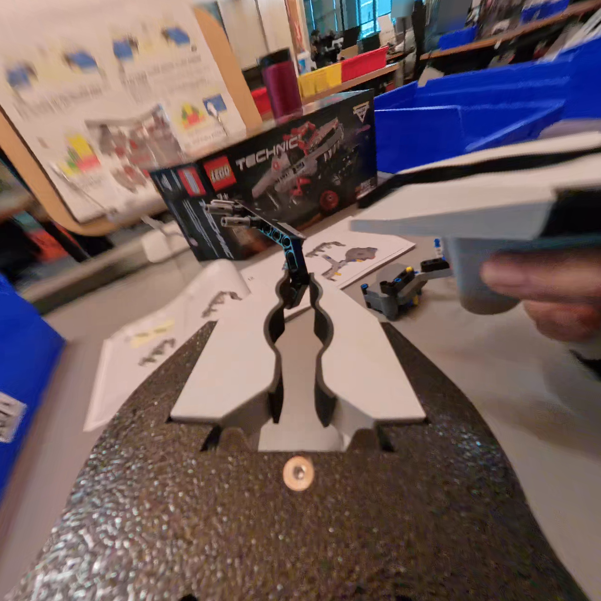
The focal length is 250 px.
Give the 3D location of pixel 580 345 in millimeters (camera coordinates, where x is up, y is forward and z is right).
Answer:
(-22, 125, 139)

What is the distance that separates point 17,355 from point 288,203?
35.5 cm

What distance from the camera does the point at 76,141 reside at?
1.125 feet

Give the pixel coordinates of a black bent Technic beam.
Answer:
[288, 247]

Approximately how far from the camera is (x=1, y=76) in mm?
315

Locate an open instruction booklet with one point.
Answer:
(341, 257)

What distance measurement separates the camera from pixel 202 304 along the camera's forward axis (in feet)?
0.928

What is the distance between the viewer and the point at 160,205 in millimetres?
376

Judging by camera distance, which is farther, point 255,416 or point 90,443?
point 90,443

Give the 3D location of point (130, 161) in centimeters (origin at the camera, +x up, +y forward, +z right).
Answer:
(19.9, 36.1, -24.4)

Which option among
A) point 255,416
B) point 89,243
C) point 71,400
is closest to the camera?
point 255,416

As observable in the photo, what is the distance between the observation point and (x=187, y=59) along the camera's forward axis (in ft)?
1.223

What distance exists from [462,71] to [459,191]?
3.668 metres

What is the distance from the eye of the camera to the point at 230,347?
0.085m

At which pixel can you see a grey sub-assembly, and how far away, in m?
[397,289], 0.205 m

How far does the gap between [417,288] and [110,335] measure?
367 mm

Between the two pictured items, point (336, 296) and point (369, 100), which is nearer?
point (336, 296)

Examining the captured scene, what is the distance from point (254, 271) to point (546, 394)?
0.299m

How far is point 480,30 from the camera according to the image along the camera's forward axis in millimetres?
2228

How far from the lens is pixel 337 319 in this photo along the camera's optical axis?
0.321ft
